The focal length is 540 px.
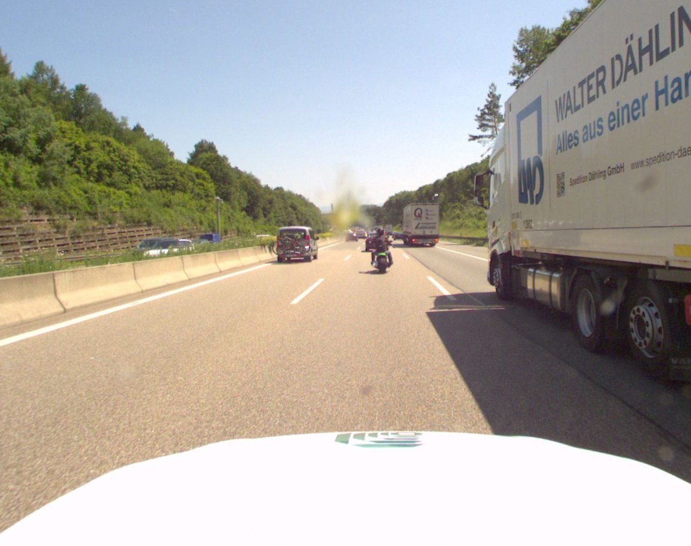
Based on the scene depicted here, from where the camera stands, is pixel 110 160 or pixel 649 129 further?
pixel 110 160

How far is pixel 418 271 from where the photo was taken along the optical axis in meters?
19.3

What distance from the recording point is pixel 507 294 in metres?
10.9

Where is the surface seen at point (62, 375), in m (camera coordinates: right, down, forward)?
(-2.99, 1.05, 5.98)

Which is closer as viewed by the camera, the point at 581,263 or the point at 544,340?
the point at 544,340

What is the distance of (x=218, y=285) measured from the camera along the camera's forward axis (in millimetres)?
15660

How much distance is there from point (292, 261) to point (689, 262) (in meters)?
24.3

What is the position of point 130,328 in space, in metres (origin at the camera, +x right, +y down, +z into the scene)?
(-3.45, 0.85, 8.97)

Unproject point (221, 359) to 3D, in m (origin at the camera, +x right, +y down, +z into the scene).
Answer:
(-1.45, 0.99, 6.59)

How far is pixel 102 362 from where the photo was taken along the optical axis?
6.62m

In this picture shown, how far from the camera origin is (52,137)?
193 ft

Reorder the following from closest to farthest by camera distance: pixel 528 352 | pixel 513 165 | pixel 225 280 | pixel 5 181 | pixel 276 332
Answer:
pixel 528 352, pixel 276 332, pixel 513 165, pixel 225 280, pixel 5 181

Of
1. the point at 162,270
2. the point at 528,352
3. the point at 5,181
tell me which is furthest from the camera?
the point at 5,181

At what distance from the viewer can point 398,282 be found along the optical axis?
15.5 meters

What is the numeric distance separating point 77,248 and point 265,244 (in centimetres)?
3161

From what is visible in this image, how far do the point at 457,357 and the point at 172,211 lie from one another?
3129 inches

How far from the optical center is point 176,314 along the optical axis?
10213 mm

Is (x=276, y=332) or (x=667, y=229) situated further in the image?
(x=276, y=332)

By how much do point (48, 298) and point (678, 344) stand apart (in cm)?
1054

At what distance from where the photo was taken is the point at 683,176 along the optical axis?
4227mm

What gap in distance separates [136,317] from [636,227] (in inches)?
330

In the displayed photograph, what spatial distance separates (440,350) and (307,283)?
9.15m

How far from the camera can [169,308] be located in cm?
1113
